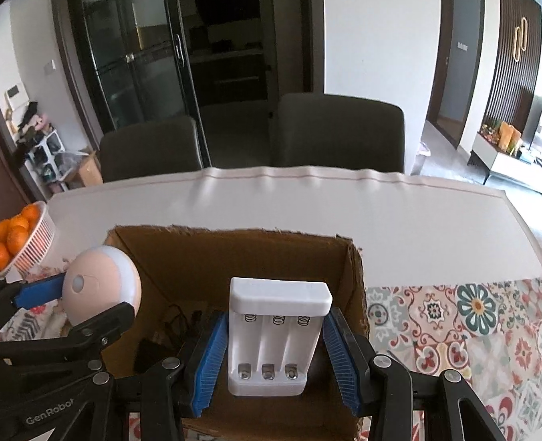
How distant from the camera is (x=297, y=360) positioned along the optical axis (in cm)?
11.4

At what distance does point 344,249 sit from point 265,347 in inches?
4.10

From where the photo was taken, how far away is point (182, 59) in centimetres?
112.4

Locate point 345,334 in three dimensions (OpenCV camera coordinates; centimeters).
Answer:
(3.1, 4.6, 8.9)

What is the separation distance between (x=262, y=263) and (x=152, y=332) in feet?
0.612

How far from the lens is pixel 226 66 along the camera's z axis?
8.863 feet

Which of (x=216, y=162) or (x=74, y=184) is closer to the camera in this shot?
(x=74, y=184)

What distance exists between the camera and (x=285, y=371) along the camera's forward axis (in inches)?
4.51

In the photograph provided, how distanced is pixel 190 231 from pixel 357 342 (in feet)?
0.537

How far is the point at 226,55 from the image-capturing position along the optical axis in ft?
8.493

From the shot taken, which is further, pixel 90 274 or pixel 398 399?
pixel 90 274

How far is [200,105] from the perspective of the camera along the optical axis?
3.089 metres

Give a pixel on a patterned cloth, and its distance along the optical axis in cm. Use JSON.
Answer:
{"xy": [472, 328], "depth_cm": 24.5}

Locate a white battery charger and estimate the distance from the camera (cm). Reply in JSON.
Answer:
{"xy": [275, 336], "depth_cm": 11.3}

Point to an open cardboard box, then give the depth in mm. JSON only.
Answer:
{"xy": [355, 308], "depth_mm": 157}

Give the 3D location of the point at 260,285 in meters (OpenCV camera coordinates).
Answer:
(-0.005, 0.029, 0.107)

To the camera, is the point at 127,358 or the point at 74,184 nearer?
the point at 127,358

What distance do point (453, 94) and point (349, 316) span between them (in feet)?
12.072

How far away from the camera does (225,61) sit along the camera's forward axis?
2.650m

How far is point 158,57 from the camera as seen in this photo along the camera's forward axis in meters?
1.122
